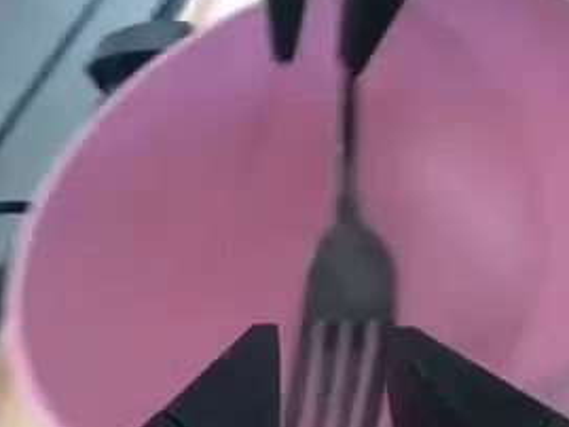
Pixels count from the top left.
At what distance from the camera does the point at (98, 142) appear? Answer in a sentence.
The point at (98, 142) sits 19.6 centimeters from the camera.
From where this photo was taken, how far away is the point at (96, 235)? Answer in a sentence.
The depth of the point at (96, 235) is 18.5 centimeters.
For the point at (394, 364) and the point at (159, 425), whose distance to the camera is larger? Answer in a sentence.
For the point at (394, 364) versus the point at (159, 425), the deeper object is the point at (394, 364).
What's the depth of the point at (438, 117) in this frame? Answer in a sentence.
Relative to the camera, the point at (438, 117) sits at a depth of 20.1 centimeters.
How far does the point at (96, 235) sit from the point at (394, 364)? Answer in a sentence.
A straight line from the point at (394, 364) to the point at (96, 235) would be 11.0 centimeters long.
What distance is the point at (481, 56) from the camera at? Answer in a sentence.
In camera coordinates, the point at (481, 56) has a depth of 18.3 centimeters.
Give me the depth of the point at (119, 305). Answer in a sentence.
As far as I can tell, the point at (119, 305) is 18.1 centimeters from the camera.
